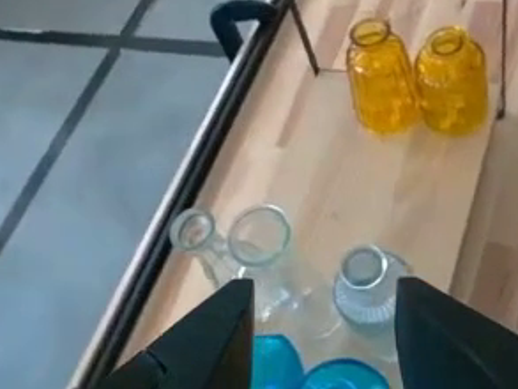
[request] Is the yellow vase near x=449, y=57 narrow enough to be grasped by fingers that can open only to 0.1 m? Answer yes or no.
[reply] yes
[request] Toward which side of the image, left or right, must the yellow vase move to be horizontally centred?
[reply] left
